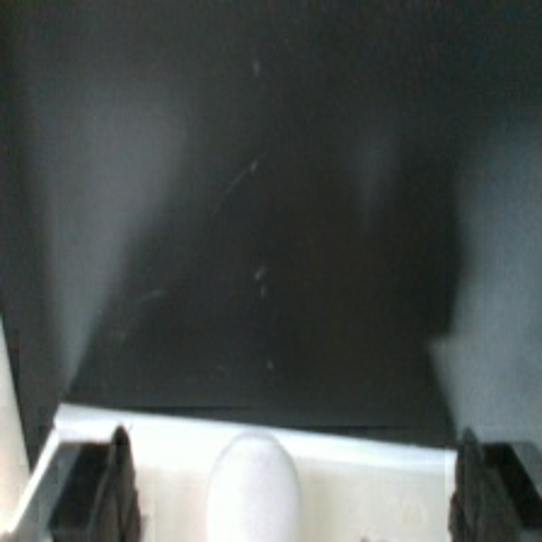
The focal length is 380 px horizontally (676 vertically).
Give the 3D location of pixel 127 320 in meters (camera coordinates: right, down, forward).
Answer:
(-0.037, 0.008, 0.097)

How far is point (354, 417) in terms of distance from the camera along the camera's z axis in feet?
0.31

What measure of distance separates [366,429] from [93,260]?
0.07 metres

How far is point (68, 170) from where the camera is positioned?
8.6cm

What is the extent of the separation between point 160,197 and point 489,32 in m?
0.07

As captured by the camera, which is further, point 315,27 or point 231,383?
point 231,383

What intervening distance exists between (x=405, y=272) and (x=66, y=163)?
0.08m

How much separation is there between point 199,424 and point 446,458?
0.06 metres

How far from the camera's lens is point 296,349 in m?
0.10

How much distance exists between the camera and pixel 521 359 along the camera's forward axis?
0.315ft

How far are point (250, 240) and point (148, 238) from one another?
2.4 centimetres

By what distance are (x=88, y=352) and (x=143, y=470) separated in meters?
0.03

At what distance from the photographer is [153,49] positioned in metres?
0.08

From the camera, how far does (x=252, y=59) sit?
0.08 m

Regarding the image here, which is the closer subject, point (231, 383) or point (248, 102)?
point (248, 102)

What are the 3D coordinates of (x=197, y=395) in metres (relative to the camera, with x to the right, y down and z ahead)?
(-0.020, 0.019, 0.098)

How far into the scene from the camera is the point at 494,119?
8.0 centimetres

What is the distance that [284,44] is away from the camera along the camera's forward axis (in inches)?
3.04

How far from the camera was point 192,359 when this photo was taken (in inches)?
3.92

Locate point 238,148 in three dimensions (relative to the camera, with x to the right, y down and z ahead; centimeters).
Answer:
(-0.8, -1.5, 8.4)
